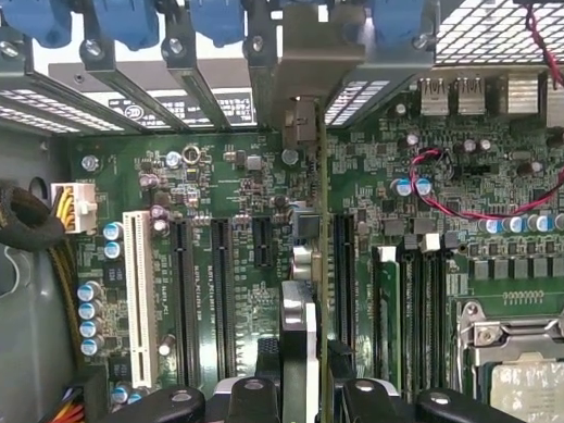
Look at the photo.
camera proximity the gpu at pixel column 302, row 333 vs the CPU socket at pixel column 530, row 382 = the gpu
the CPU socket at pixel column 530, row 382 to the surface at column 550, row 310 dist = 1.5 in
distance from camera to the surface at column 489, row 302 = 8.7 in
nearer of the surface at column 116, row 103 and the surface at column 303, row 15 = the surface at column 303, row 15
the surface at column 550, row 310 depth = 8.8 in
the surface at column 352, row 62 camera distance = 4.3 in
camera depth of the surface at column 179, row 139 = 8.5 in
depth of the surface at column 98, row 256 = 8.4 in
